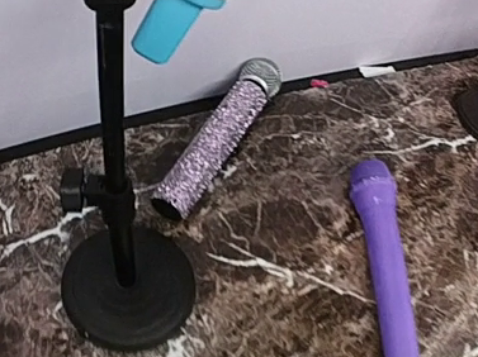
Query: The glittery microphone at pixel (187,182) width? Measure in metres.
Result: about 0.038 m
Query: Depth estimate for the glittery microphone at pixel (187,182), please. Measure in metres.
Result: about 0.391 m
